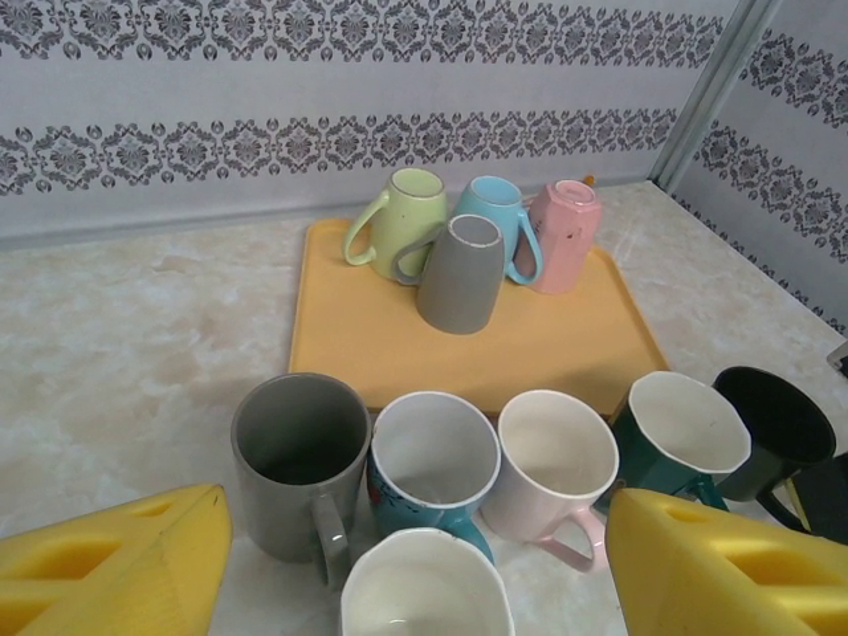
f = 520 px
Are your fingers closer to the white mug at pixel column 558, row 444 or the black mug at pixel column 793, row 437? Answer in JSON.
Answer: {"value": "white mug"}
